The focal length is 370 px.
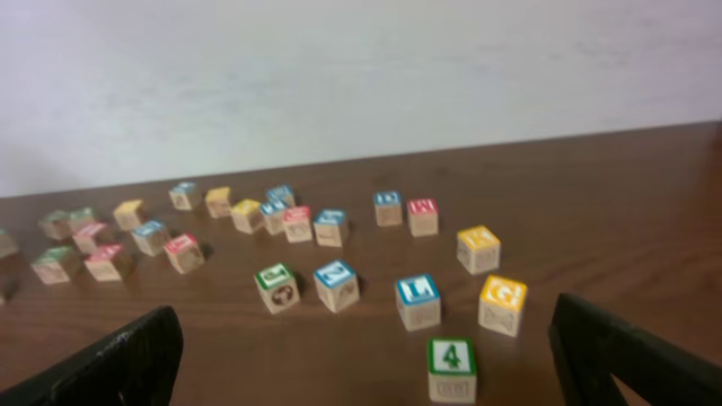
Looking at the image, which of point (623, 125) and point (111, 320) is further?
point (623, 125)

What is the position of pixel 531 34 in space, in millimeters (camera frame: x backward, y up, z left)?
(-537, 247, -258)

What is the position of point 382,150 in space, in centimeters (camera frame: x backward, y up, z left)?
(-62.7, 8.6, -4.4)

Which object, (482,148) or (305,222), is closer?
(305,222)

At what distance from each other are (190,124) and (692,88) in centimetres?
81.2

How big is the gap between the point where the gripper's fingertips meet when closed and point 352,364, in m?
0.211

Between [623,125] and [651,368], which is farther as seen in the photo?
[623,125]

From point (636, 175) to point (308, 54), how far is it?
0.484 meters

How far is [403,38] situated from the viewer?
541 millimetres

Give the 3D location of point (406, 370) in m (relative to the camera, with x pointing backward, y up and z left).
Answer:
(-0.275, -0.128, -0.037)

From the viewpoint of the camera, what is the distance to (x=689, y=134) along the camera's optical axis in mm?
562

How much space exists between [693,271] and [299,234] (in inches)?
15.12

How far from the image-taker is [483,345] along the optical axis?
285mm

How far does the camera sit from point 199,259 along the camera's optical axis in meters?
0.419

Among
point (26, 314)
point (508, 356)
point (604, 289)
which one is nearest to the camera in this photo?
point (508, 356)

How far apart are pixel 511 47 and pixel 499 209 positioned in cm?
26.7

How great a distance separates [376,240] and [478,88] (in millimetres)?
320

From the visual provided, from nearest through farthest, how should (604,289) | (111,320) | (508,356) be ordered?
(508,356)
(604,289)
(111,320)

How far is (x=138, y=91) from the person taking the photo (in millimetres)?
581

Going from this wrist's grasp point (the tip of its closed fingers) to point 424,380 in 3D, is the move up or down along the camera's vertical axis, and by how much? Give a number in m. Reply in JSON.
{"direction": "down", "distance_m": 0.096}

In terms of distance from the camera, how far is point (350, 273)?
1.089ft

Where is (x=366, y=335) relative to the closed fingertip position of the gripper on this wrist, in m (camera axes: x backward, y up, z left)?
(-0.213, -0.078, -0.007)

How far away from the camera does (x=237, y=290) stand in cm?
37.6

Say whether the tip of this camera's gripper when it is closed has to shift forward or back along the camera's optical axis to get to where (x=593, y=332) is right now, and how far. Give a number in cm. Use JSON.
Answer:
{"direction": "back", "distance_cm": 1.7}

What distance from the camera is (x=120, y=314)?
366mm

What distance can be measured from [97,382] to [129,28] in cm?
62.6

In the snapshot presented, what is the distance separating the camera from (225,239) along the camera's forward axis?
1.515ft
